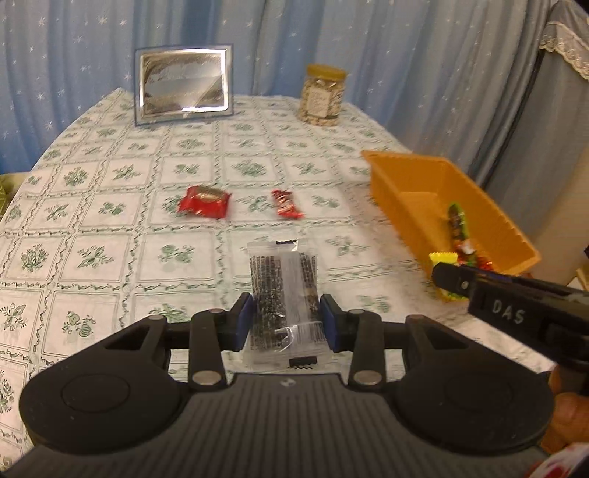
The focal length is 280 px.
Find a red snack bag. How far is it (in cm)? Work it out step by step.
Location: (205, 201)
Edges: (201, 215), (207, 186)
Span in pixels = sqrt((207 - 201)^2 + (215 - 186)^2) = 30 px
True span: about 3.7 cm
Depth = focal length * true span / span in pixels = 280 * 3.7 / 30 = 34.5 cm
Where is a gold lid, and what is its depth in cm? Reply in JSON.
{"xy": [324, 72], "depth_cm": 54.5}
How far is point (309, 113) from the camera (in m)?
0.61
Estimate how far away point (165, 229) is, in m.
0.31
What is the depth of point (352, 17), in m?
0.64
